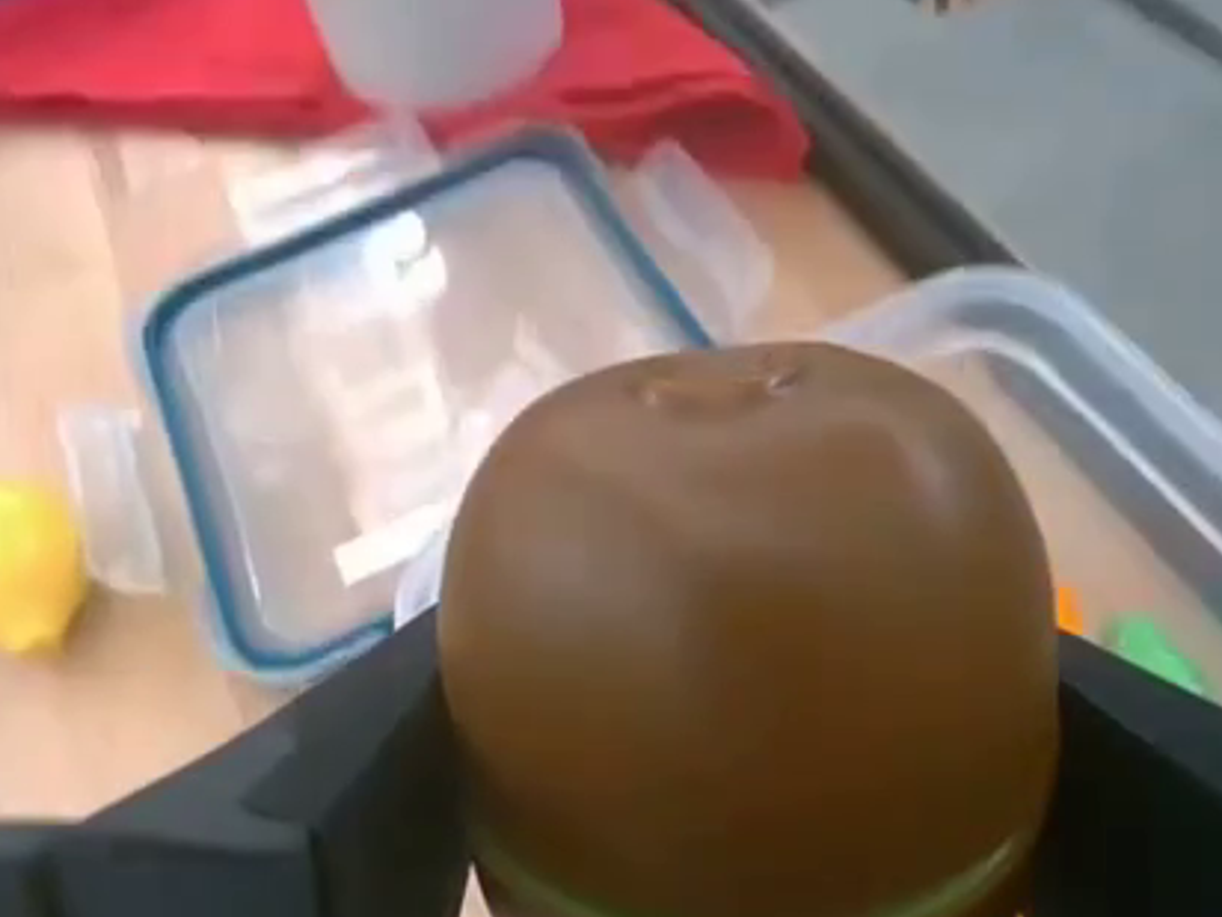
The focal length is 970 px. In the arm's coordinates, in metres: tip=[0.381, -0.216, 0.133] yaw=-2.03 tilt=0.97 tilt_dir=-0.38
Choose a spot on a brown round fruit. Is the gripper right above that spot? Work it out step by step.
Brown round fruit: at (745, 669)
Where the gripper would land: (722, 665)
Gap right in the picture ~ 0.002 m
Gap up in the picture ~ -0.019 m
Picture right, in the arm's axes = (cos(yaw), sin(yaw)) = (cos(-2.03), sin(-2.03)) = (-0.443, -0.896)
Picture up, in the arm's axes = (-sin(yaw), cos(yaw)) = (0.896, -0.443)
Move = gap right * picture right + gap up * picture up = 0.002 * (-0.443, -0.896) + (-0.019) * (0.896, -0.443) = (-0.018, 0.007) m
Target = tip + move = (0.381, -0.216) + (-0.018, 0.007) = (0.363, -0.209) m
Distance to move = sqrt((-0.018)**2 + 0.007**2) = 0.019 m
Lined up (within 0.02 m)? 0.019 < 0.02, so yes
